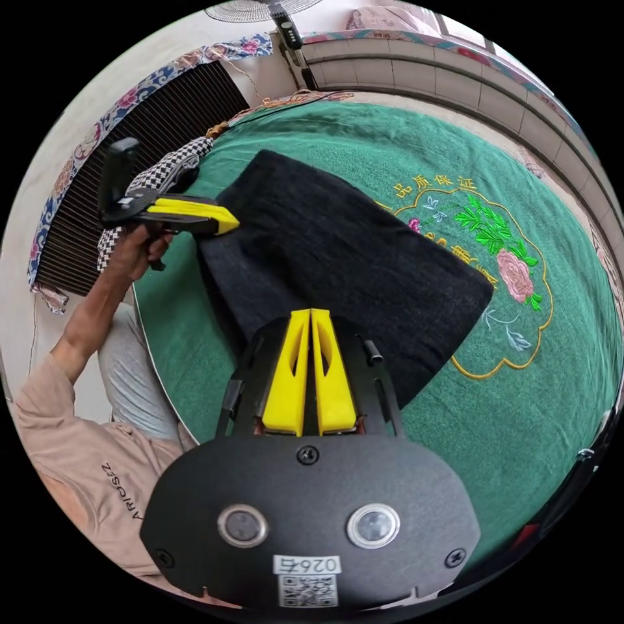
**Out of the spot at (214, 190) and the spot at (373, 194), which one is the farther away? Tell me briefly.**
The spot at (214, 190) is further.

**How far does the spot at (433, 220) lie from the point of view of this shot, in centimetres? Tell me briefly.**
Looks like 23.7 centimetres.

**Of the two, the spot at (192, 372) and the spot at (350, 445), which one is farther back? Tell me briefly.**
The spot at (192, 372) is deeper.

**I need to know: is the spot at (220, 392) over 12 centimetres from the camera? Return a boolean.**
true

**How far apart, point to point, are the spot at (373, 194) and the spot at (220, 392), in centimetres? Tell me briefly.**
It comes to 43.0 centimetres.

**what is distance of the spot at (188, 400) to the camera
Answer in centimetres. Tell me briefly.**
It's about 27.6 centimetres away.

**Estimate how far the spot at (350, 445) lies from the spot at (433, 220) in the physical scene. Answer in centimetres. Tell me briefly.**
About 33.2 centimetres apart.

